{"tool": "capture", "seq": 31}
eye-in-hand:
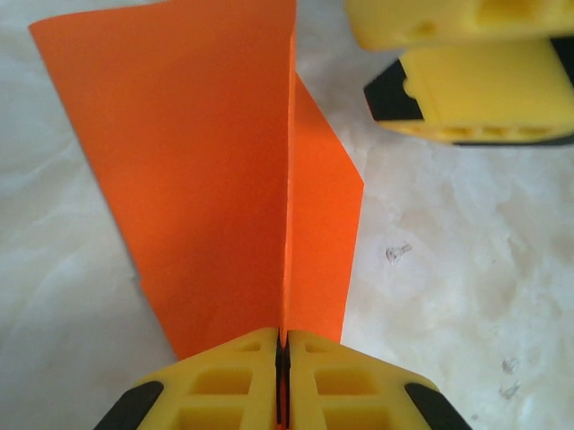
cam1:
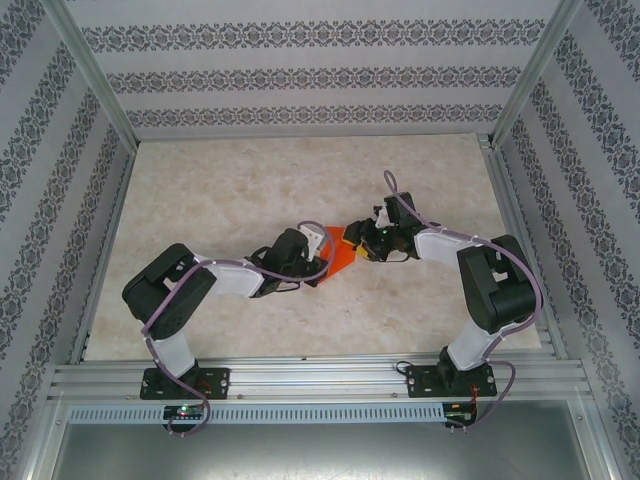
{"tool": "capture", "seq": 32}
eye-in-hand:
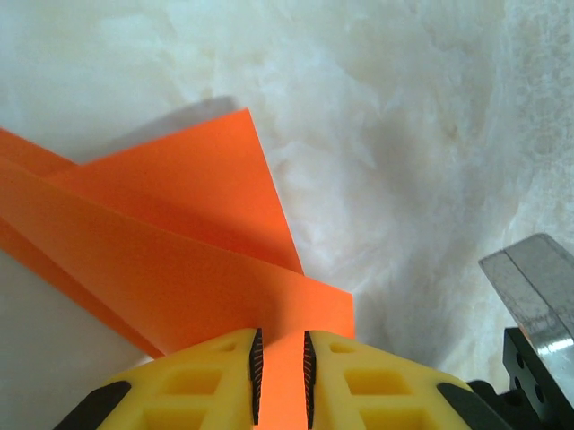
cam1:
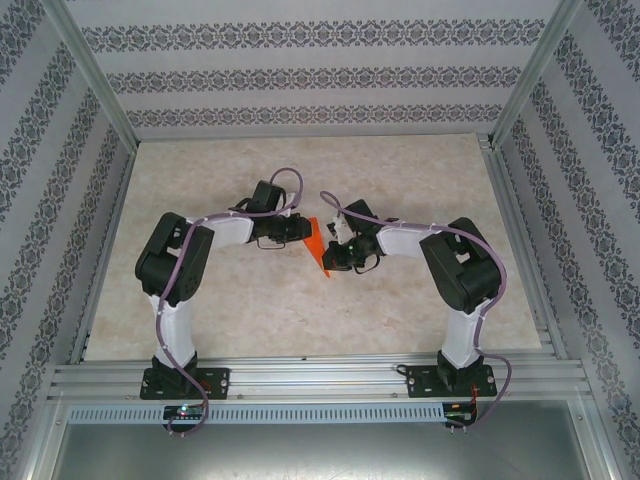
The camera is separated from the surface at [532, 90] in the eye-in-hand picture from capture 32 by 11.7 in.
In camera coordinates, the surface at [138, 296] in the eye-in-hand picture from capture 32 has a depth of 3.4 in.
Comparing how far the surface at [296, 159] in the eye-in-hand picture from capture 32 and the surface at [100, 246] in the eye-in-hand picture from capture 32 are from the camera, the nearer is the surface at [100, 246] in the eye-in-hand picture from capture 32.
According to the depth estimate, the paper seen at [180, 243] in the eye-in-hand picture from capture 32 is 3.5 in from the camera.
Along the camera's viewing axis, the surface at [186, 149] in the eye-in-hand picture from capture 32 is 3.8 in out.
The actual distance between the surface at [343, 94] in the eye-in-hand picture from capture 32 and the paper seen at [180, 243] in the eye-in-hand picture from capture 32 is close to 3.7 in.
